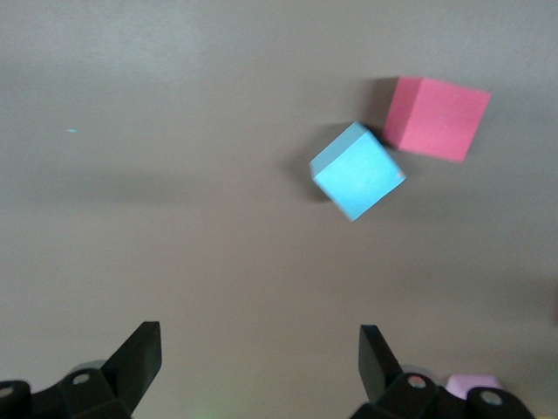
Query: Can you tell how far the point at [185, 356] is from the camera (inches)? Number only.
Result: 18.8
Query: Judging from the image, how far is the point at [185, 356] from the point at [445, 19] (inches)? Number only.
Result: 19.9
Query: How far back from the lens is the point at [445, 19] (inches)? Number only.
Result: 12.0
Query: What's the distance between the point at [131, 138] and the point at [341, 273] (inches)? Number only.
Result: 11.2
Query: How far are the point at [420, 287] and the point at [531, 25] from each other (inches)? Number only.
Result: 11.5
Query: distance camera the point at [131, 138]
Answer in inches. Number only.
Result: 14.0
Query: distance camera the point at [341, 273]
Answer in inches. Number only.
Result: 16.4
Query: Which of the point at [531, 25] and the point at [420, 287] is at the greater distance from the camera?
Result: point at [420, 287]
